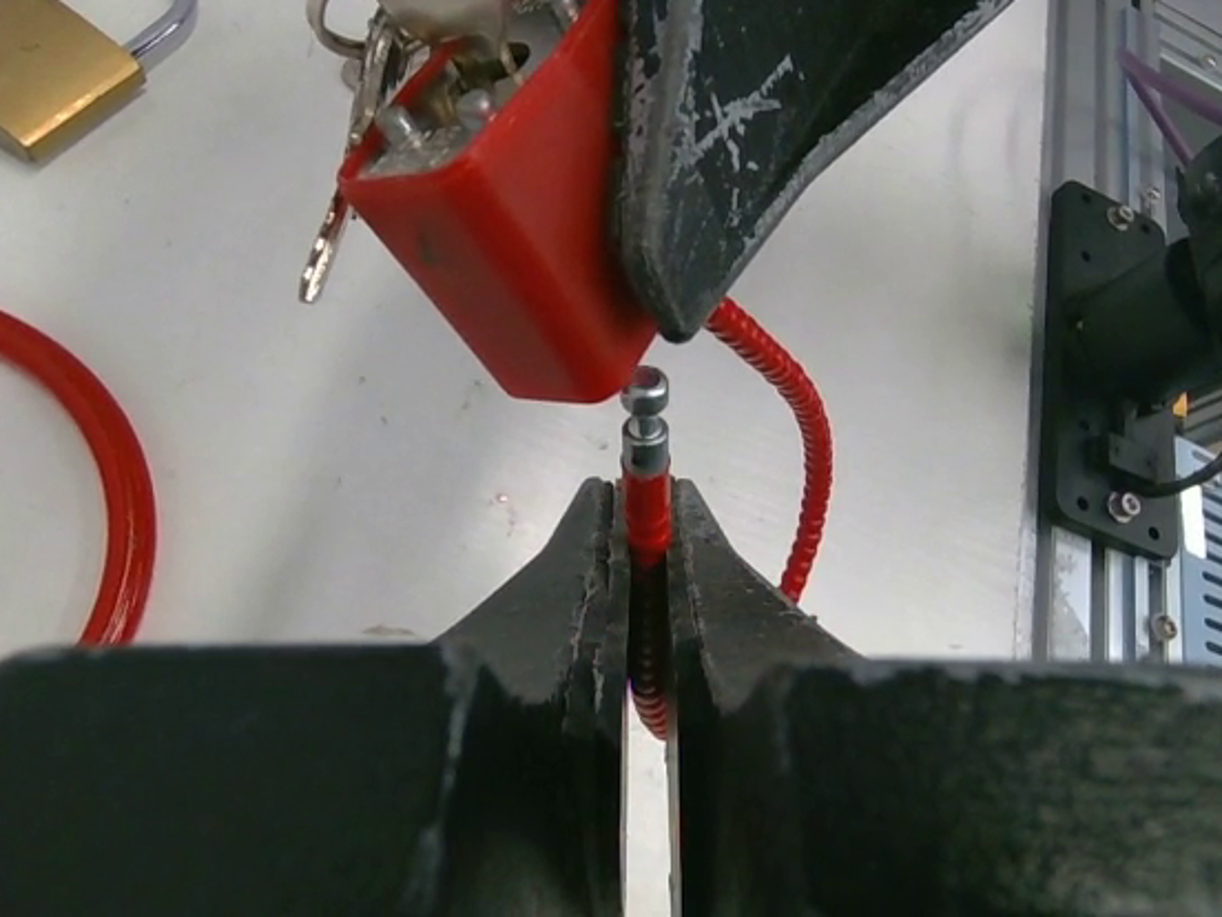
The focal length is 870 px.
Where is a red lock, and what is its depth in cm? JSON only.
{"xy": [483, 191], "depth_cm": 7.1}
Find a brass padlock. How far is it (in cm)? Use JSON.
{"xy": [32, 74], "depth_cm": 28.5}
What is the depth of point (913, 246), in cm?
41.3
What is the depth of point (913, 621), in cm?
33.7
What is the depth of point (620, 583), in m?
0.103
